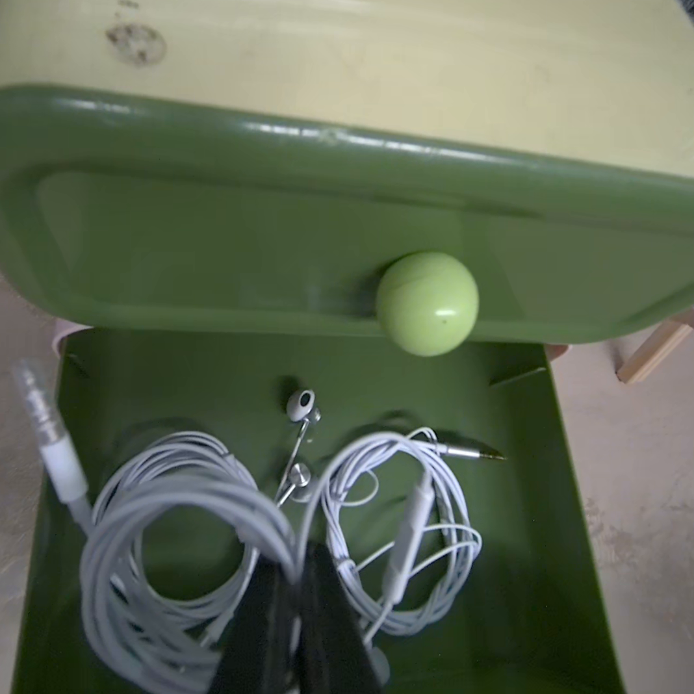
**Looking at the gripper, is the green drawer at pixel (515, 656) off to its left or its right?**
Easy: right.

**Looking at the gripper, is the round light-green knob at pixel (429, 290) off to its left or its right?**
Easy: right.

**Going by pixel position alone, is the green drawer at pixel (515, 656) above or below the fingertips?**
The green drawer at pixel (515, 656) appears below the fingertips in the picture.

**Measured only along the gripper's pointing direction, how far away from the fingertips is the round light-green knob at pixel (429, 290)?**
Estimated 1.1 inches.

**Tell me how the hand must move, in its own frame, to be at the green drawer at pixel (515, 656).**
Shift 3.6 inches right, 4.3 inches down and 1.6 inches forward.

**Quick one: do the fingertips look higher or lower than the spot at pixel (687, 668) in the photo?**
In the photo, the fingertips appear higher than the spot at pixel (687, 668).

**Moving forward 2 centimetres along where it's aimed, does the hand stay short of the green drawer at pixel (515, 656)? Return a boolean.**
true

